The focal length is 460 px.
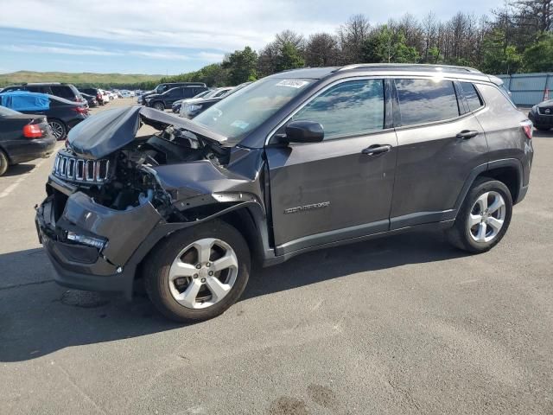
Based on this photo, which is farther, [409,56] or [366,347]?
[409,56]

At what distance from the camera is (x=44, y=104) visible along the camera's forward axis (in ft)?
47.2

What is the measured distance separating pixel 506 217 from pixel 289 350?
10.0 feet

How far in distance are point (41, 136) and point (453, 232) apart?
838cm

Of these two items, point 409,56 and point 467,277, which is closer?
point 467,277

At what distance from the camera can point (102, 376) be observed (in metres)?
2.86

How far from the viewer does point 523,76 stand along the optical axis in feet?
103

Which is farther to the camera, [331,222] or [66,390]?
[331,222]

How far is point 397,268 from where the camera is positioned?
14.6ft

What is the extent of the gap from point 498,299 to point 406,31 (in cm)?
6074

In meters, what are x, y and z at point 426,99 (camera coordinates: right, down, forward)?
(1.41, -1.01, 4.29)

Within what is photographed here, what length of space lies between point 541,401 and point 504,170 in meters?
2.87

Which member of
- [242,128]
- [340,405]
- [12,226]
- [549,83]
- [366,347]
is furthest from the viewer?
[549,83]

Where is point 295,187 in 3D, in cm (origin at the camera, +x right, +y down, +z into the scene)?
(15, -16, 360)

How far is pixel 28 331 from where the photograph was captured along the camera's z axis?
3354mm

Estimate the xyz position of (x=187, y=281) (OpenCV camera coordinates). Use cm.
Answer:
(-67, 55, 339)

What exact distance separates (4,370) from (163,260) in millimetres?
1188

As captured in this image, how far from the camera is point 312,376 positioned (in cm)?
284

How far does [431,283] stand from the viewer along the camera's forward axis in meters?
4.13

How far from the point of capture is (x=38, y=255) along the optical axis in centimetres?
477

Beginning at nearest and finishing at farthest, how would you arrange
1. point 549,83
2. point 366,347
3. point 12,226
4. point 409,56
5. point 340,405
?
point 340,405 < point 366,347 < point 12,226 < point 549,83 < point 409,56

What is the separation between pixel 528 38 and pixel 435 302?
50426mm

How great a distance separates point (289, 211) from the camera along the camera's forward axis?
362 centimetres
